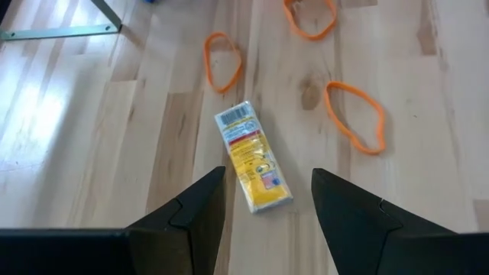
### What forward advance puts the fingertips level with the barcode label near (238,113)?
Along the gripper's pointing direction, the barcode label near (238,113) lies ahead of the fingertips by 12.8 cm.

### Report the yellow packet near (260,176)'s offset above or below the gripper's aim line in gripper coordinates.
The gripper's vertical error to the yellow packet near (260,176), expressed in its own frame, is 4.4 cm down.

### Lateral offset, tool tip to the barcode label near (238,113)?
The side offset from the fingertips to the barcode label near (238,113) works out to 1.7 cm to the left.

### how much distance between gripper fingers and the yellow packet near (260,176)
From the end effector fingertips to the yellow packet near (260,176) it is 9.9 cm.

